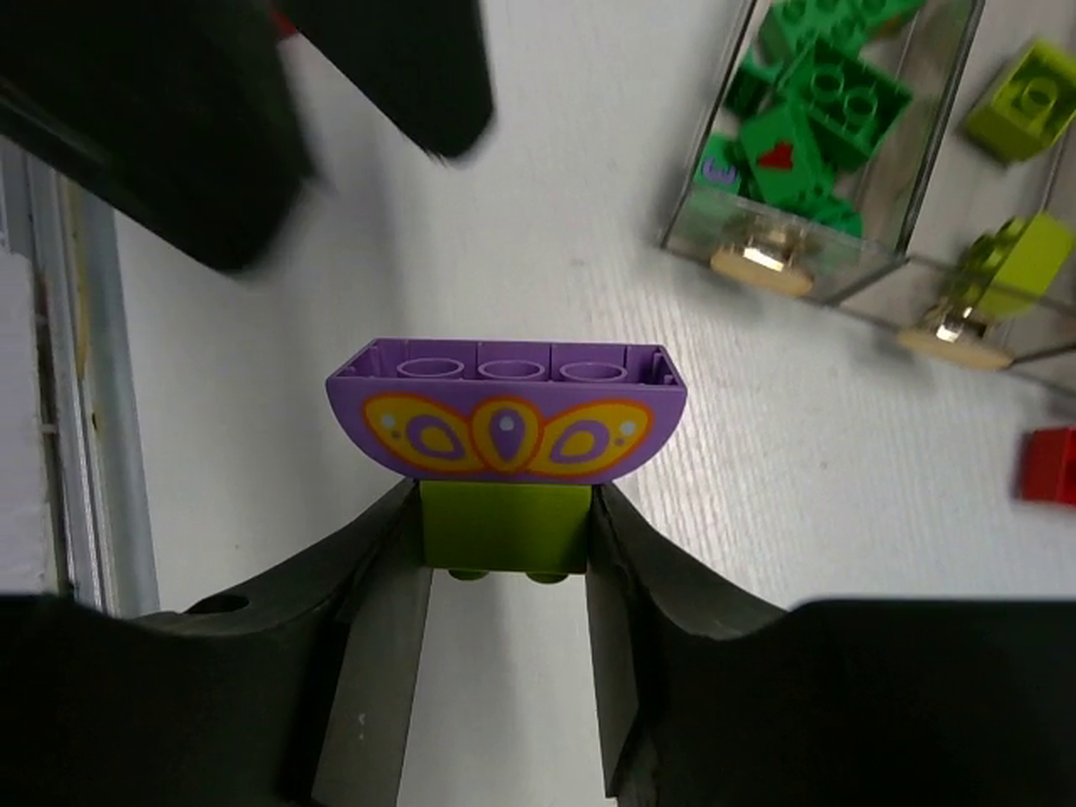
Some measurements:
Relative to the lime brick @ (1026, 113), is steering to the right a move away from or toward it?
Toward.
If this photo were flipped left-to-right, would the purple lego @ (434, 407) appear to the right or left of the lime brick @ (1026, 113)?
Right.
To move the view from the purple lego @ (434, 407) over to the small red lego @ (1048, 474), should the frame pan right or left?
Right.
